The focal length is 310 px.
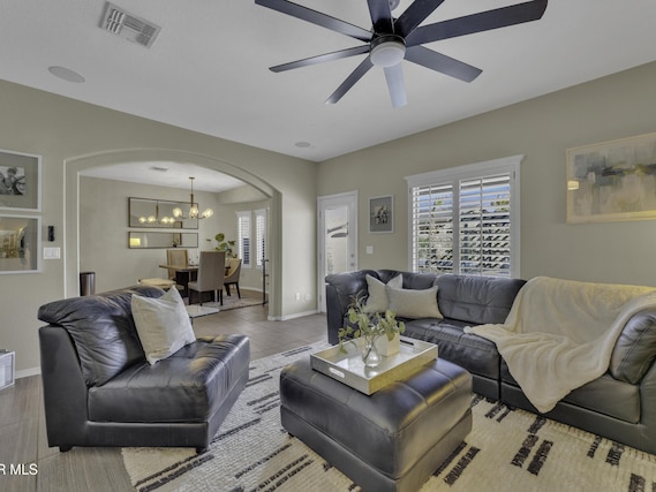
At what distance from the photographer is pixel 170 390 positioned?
1.82 m

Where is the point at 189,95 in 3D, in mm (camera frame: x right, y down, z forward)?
(-1413, -1542, 3129)

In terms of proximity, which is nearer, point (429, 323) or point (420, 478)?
point (420, 478)

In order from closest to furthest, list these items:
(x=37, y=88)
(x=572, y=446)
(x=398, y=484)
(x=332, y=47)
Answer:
(x=398, y=484) < (x=572, y=446) < (x=332, y=47) < (x=37, y=88)

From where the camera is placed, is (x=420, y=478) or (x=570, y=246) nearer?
(x=420, y=478)

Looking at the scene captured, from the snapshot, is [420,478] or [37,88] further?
[37,88]

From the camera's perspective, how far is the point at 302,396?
184cm

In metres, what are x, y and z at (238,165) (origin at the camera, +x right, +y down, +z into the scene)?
(-1.35, -1.21, 4.60)

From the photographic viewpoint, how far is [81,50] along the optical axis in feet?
7.85

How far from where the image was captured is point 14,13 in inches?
79.7

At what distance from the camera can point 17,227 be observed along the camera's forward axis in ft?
9.67

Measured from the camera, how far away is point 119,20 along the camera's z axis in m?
2.07

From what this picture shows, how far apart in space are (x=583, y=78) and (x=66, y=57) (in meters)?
4.57

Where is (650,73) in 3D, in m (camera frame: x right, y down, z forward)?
(2.78, -1.49, 2.66)

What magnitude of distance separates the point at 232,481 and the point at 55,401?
116 centimetres

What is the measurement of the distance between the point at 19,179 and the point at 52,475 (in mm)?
2721

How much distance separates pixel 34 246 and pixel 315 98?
3.20 metres

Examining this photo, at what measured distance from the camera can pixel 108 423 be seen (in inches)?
72.3

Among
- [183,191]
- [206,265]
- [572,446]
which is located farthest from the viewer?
[183,191]

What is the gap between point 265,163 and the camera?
4.95 meters

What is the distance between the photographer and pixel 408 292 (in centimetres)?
344

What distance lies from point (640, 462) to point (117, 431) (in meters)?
3.08

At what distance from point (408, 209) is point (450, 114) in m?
1.30
